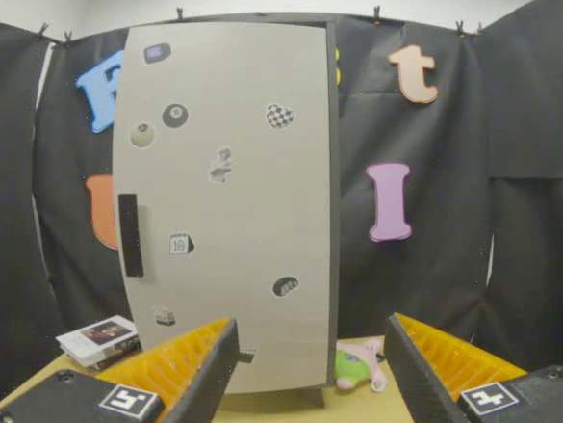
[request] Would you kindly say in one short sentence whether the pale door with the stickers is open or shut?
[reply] The door appears to be shut.
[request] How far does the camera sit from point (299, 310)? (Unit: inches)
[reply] 21.2
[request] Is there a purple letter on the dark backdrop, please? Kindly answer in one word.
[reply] Yes
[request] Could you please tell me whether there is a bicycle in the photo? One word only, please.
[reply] No
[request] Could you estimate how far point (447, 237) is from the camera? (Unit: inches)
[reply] 42.7
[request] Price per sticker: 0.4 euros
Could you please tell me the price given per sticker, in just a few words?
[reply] 0.4 euros
